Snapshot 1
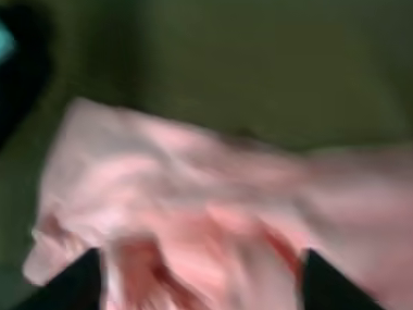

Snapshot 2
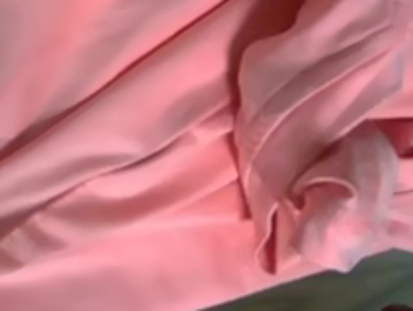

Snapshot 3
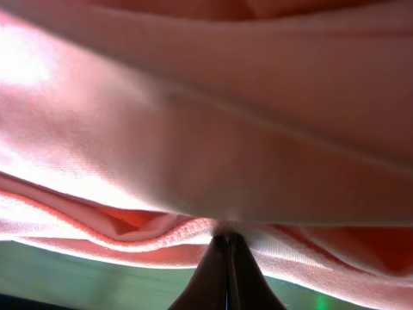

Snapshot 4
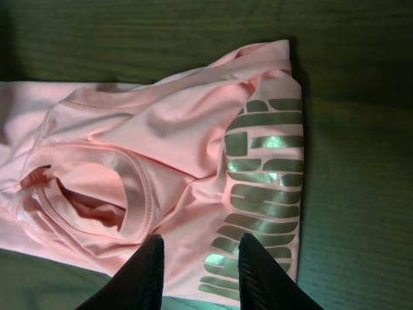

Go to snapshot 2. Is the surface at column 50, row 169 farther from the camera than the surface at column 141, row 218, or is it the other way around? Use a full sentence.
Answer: For the surface at column 50, row 169 versus the surface at column 141, row 218, the deeper object is the surface at column 141, row 218.
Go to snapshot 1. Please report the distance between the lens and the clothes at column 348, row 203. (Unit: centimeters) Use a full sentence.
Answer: The distance between the lens and the clothes at column 348, row 203 is 22.5 centimeters.
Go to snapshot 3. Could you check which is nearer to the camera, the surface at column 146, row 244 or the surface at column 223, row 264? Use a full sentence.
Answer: Of the surface at column 146, row 244 and the surface at column 223, row 264, nearest the camera position is the surface at column 223, row 264.
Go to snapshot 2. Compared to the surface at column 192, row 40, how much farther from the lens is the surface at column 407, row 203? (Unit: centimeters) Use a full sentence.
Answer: Depth-wise, the surface at column 407, row 203 exceeds the surface at column 192, row 40 by 7.1 centimeters.
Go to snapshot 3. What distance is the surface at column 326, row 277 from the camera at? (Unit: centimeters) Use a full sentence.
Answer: From where the picture was taken, the surface at column 326, row 277 is about 10.4 centimeters away.
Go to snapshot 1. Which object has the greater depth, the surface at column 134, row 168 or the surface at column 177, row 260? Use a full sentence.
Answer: Of the pair the surface at column 134, row 168 and the surface at column 177, row 260, the one farther out is the surface at column 134, row 168.
